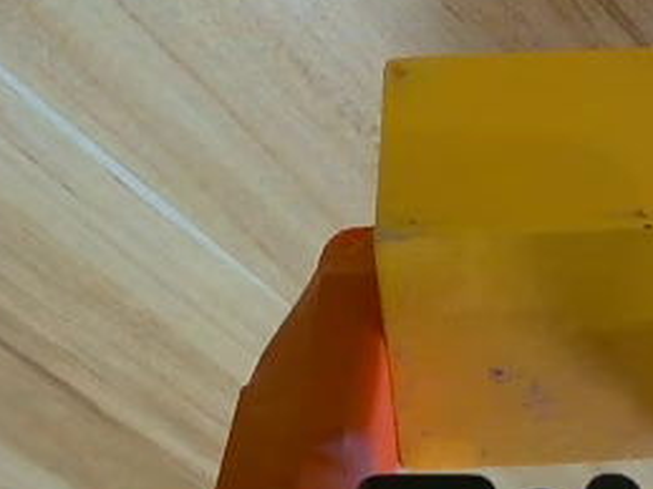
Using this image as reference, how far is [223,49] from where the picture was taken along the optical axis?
18.7cm

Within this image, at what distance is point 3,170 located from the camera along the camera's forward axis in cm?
21.3

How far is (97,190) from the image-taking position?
21.2cm

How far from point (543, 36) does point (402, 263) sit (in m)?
0.078

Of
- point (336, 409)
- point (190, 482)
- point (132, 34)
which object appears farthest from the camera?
point (190, 482)

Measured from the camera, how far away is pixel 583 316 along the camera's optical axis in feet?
0.379

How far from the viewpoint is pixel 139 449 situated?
26.0cm

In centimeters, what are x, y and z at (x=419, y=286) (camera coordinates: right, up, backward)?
(1.1, -0.5, -11.4)

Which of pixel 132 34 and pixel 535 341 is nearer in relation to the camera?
pixel 535 341

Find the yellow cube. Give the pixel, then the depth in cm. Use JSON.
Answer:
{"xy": [553, 263], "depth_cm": 11.0}

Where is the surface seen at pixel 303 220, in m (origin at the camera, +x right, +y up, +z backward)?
(-0.004, 0.005, -0.207)

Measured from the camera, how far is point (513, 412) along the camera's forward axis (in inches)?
5.02

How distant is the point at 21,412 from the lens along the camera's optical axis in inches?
10.17

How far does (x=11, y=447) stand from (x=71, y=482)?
0.058 ft

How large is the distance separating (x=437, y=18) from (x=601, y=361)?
79 mm

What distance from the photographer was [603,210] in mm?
108
